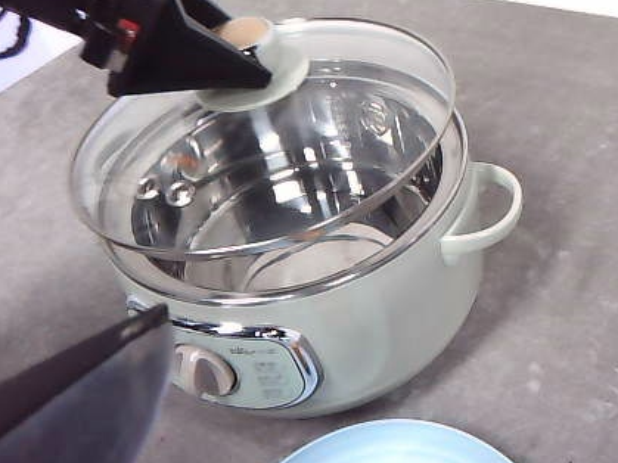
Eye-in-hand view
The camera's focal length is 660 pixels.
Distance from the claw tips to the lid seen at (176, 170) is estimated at 37.1 cm.
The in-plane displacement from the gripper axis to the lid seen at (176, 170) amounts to 16.1 cm left and 8.0 cm down.
